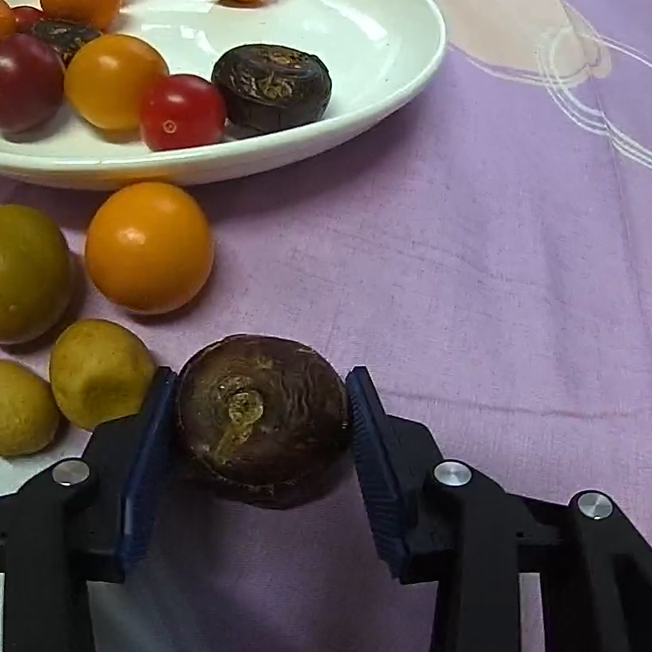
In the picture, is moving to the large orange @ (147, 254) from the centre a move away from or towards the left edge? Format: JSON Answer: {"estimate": "towards"}
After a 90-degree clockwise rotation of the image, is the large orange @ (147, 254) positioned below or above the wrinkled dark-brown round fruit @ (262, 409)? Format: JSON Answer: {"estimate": "above"}
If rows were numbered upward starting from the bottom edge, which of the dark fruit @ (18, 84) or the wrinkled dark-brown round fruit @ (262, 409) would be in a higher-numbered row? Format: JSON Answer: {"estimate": "the dark fruit"}
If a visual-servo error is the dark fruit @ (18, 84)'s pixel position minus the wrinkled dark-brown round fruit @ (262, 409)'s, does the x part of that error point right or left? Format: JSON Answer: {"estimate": "left"}
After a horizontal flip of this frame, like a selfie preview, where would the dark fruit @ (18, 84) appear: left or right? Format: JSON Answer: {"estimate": "right"}
